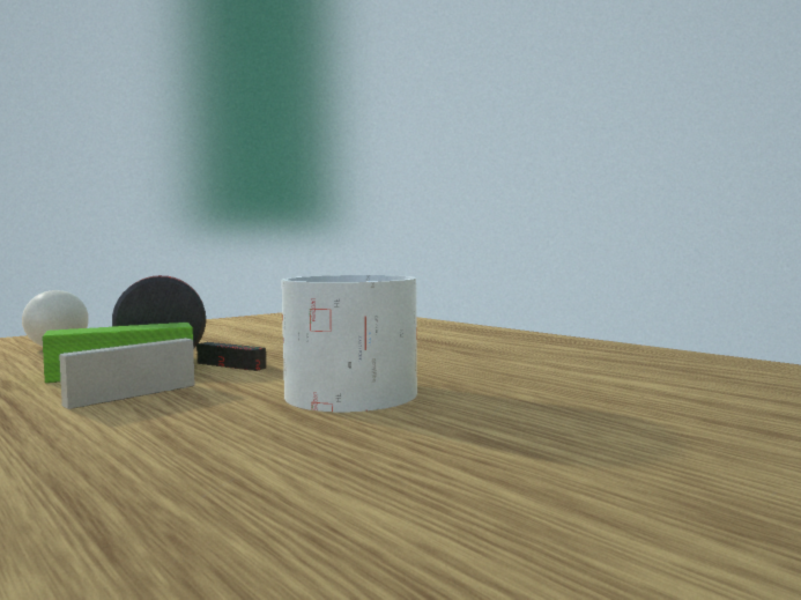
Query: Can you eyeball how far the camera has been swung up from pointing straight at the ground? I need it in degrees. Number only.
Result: 85
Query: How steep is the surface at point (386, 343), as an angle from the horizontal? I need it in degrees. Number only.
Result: 90
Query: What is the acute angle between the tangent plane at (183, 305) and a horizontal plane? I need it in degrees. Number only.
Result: 90
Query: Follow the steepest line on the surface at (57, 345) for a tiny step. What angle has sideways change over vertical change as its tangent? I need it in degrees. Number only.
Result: 0
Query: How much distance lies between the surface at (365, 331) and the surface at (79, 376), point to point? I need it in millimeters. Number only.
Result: 209
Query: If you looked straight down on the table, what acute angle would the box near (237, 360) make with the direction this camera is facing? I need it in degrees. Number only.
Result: 59
